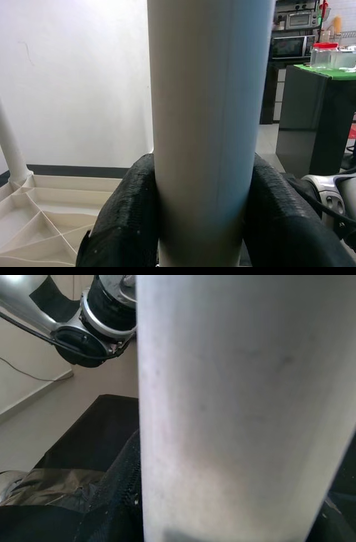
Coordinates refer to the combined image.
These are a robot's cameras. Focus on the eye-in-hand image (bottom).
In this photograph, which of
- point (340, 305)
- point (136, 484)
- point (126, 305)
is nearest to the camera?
point (340, 305)

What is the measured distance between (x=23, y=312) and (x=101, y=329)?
10.0 centimetres

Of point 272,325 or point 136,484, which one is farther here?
point 136,484

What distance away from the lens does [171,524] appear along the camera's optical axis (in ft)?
0.197

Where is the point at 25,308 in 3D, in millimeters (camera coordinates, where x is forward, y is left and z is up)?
(275, 187, 119)

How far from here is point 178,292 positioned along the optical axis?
0.046 m

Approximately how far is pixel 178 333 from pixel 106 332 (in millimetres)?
261

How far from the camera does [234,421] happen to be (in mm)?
51

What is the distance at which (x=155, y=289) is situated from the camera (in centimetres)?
4.8

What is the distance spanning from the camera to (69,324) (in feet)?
0.936

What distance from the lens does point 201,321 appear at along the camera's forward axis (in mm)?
46

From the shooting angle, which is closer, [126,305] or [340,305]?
[340,305]

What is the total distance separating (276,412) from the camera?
0.162 feet

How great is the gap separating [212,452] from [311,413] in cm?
2.4

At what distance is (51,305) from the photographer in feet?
0.934

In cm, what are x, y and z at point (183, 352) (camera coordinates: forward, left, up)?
(4.9, -0.1, 1.2)

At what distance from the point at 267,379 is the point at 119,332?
0.270 meters
